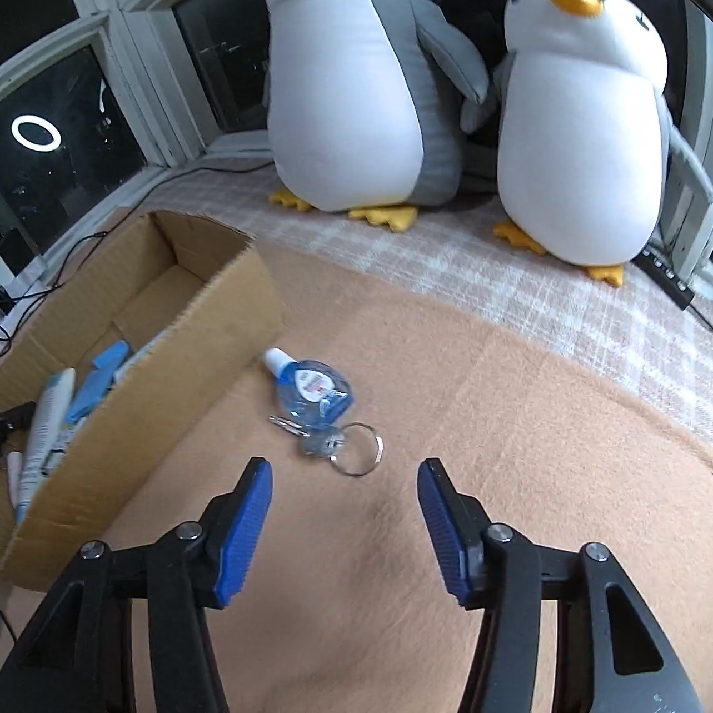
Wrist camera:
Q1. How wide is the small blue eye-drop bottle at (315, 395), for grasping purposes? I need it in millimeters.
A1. about 31 mm

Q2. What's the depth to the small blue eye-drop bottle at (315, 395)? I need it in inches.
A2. about 6.3 in

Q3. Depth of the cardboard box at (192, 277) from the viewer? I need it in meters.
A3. about 0.256 m

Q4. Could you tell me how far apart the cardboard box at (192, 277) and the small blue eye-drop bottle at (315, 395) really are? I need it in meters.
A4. about 0.172 m

